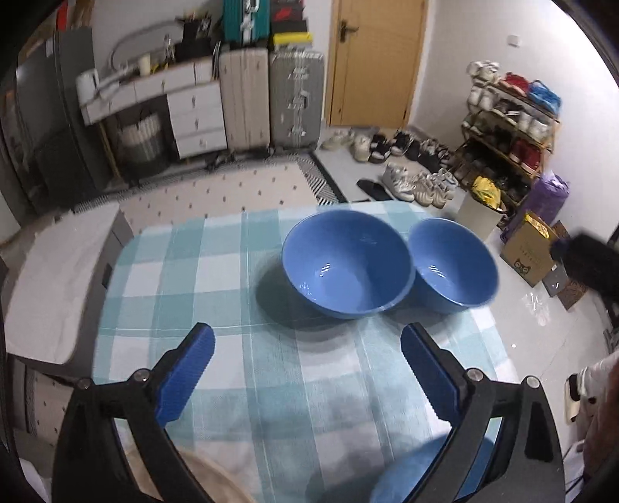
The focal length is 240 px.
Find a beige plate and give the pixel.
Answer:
[209,484]

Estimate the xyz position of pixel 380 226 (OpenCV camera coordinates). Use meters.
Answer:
(0.107, -0.044, 0.332)

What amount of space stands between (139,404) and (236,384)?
9.53 inches

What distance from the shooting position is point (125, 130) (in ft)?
3.35

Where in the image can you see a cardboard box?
(530,247)

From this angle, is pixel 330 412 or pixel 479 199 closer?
pixel 330 412

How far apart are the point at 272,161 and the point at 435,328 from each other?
1.43 meters

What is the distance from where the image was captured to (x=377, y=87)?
1.72 meters

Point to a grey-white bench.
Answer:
[54, 278]

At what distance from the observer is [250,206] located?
1.16 metres

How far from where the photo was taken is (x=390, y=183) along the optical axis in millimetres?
1298

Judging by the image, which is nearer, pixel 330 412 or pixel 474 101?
pixel 330 412

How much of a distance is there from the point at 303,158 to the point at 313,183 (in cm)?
33.0

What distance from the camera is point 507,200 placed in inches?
42.72

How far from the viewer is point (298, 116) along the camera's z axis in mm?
1358

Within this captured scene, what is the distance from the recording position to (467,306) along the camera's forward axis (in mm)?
242

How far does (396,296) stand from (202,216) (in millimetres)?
1076

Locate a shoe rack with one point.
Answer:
(507, 127)

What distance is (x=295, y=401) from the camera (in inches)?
9.87

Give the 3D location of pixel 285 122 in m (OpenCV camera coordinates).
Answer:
(-0.142, -0.881, 1.375)
